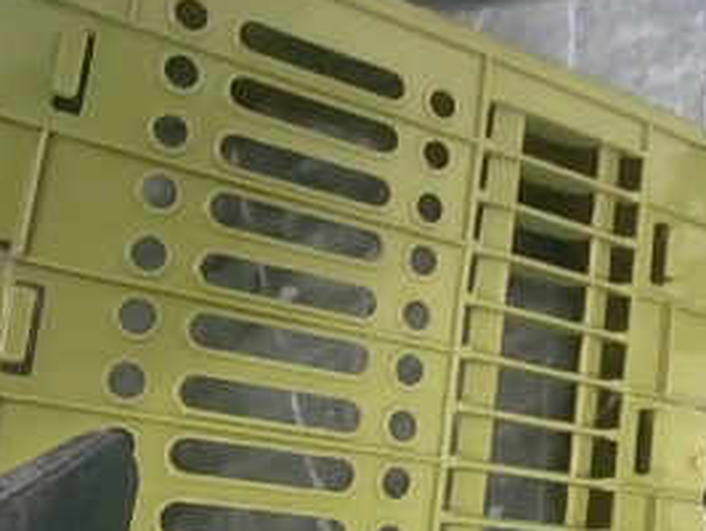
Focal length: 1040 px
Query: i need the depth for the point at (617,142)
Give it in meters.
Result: In this image, the depth of the point at (617,142) is roughly 0.340 meters.
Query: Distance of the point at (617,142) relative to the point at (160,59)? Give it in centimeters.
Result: Taking depth into account, the point at (160,59) and the point at (617,142) are 15.2 centimeters apart.
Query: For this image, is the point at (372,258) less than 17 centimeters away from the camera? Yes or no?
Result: No
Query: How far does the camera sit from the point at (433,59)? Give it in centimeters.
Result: The point at (433,59) sits 31.1 centimeters from the camera.
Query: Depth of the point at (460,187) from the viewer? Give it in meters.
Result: The point at (460,187) has a depth from the camera of 0.309 meters.
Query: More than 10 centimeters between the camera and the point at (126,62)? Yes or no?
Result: Yes
